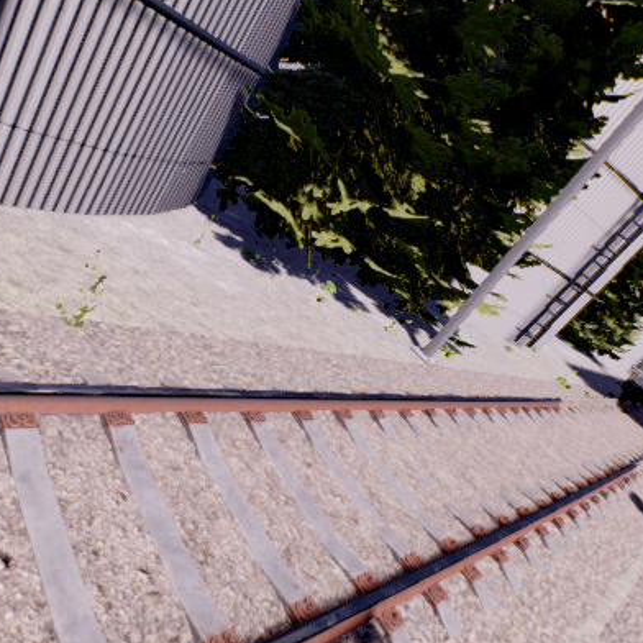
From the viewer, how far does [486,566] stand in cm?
571

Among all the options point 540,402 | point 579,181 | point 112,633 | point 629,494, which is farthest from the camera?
point 540,402

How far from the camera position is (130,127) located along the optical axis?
6600 millimetres

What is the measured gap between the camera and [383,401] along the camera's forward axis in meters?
7.21

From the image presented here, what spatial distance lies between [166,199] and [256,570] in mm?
6627

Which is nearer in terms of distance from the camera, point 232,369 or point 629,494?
point 232,369

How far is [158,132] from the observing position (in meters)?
7.16

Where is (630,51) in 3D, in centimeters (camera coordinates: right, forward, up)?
(625, 1154, 554)

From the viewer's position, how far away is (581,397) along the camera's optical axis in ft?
57.5

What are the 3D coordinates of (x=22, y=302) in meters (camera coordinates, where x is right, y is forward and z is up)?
(-2.84, 4.68, 0.18)

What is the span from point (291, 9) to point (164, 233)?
13.6 ft

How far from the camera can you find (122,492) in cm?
353

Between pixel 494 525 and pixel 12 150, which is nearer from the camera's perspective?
pixel 12 150

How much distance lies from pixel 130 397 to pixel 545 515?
5.78m

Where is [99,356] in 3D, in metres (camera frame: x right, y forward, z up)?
(-2.02, 4.55, -0.32)

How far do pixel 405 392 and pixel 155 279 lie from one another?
4.23m

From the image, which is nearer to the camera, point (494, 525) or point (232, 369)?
point (232, 369)

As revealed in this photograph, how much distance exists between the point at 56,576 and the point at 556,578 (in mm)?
5952

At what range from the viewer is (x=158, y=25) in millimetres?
5930

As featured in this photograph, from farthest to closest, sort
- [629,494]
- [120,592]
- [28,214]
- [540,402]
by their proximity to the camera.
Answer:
[540,402] > [629,494] > [28,214] > [120,592]

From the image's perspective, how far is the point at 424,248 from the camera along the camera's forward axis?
13353mm

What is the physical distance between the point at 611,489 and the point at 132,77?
11.0 metres

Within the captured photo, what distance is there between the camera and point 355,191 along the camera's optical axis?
9.96 m
